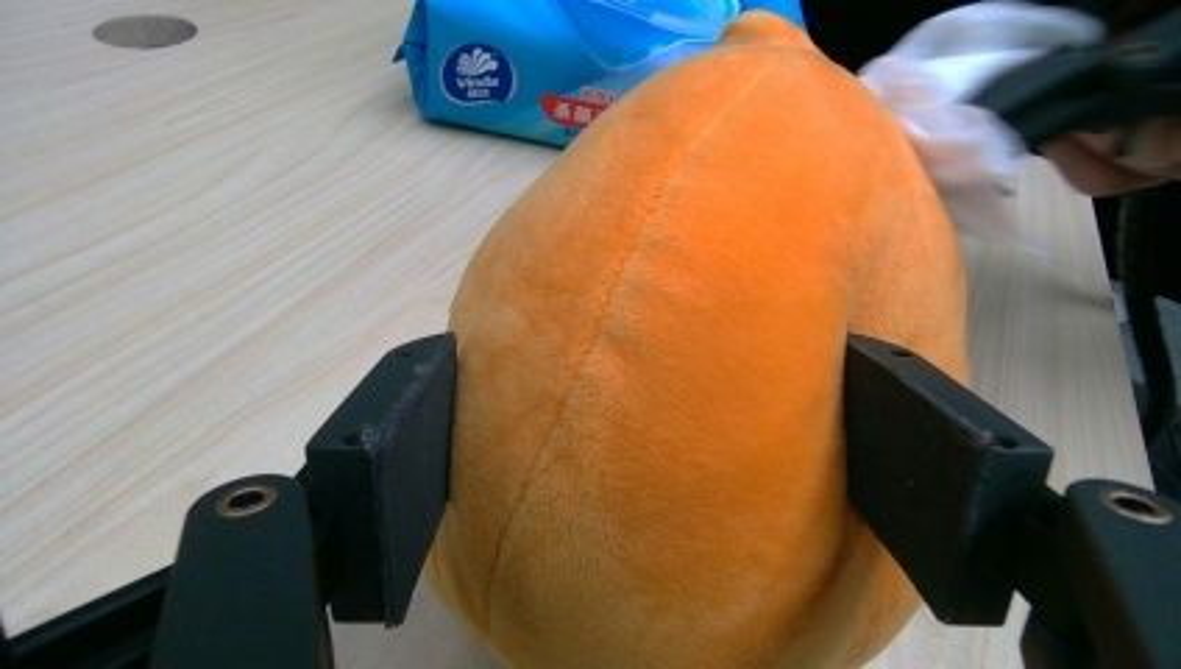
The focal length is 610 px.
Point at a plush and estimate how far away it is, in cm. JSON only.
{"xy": [728, 232], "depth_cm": 8.1}
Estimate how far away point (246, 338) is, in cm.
19.7
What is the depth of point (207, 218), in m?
0.24
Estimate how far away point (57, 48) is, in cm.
31.1
